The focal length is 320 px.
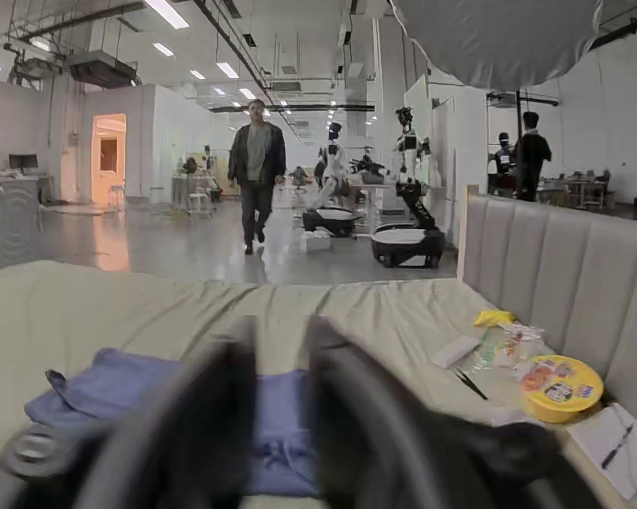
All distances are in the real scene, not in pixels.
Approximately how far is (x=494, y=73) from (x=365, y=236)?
3310mm

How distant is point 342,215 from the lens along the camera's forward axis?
4250mm

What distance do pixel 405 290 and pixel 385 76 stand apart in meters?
5.67

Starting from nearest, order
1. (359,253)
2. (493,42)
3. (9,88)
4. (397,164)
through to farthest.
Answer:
(493,42) < (397,164) < (359,253) < (9,88)

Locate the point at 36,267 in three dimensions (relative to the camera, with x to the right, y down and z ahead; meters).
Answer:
(-1.261, 0.138, 1.090)

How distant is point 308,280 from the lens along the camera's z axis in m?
2.80

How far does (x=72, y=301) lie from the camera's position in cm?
86.4

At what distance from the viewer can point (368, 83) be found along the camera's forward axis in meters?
6.94

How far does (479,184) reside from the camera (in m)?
2.68

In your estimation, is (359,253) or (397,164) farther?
(359,253)

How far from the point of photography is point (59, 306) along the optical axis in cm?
81.3

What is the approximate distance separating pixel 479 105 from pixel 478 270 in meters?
2.10

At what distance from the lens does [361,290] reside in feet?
3.91

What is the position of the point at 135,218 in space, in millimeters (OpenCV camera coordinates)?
(-3317, -539, 5193)

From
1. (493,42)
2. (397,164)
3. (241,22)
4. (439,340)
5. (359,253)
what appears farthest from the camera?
(241,22)

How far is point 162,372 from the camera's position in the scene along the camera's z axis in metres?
0.63

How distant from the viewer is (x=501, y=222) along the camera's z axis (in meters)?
0.93

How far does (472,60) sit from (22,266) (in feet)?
7.10

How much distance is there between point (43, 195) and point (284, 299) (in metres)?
7.58

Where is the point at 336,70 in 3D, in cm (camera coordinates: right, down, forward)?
(56.7, -468.0, 728.5)

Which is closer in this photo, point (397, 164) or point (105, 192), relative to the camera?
point (397, 164)

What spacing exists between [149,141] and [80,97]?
2.45m
